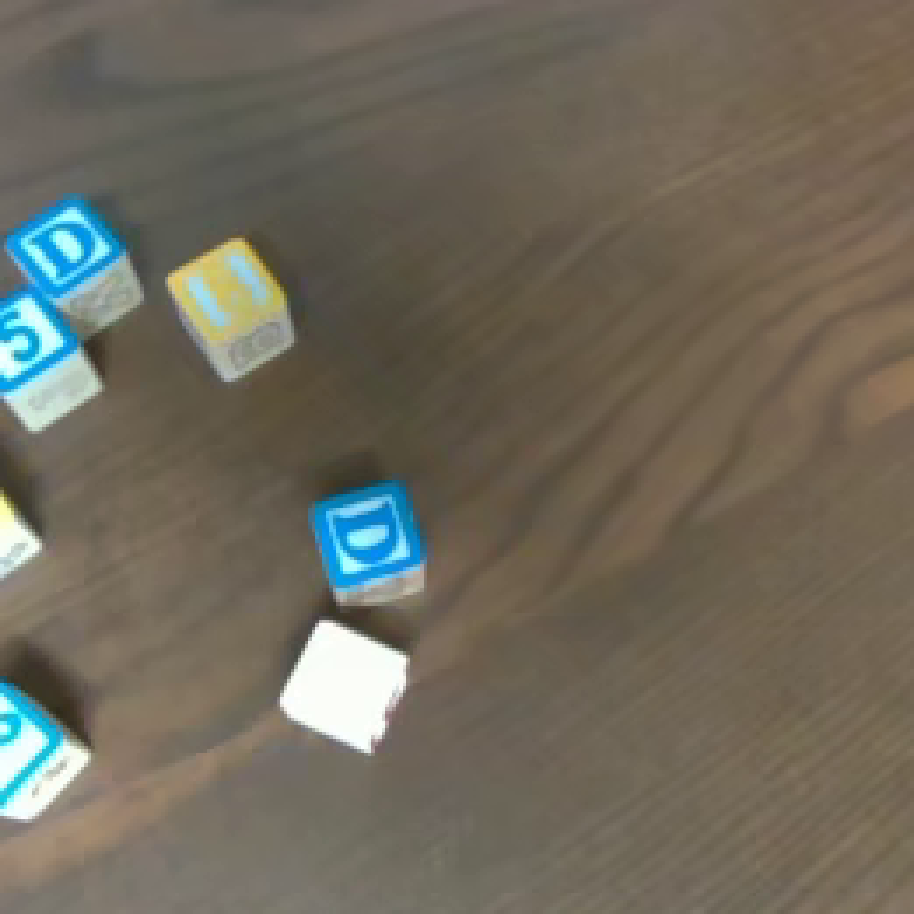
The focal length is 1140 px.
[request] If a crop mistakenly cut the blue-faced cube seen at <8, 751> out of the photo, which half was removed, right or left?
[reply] left
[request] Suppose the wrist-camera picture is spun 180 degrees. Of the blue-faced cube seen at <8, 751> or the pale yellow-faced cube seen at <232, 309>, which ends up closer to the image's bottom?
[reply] the pale yellow-faced cube
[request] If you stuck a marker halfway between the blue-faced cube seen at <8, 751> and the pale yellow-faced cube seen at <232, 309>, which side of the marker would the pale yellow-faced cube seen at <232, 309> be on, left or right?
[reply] right
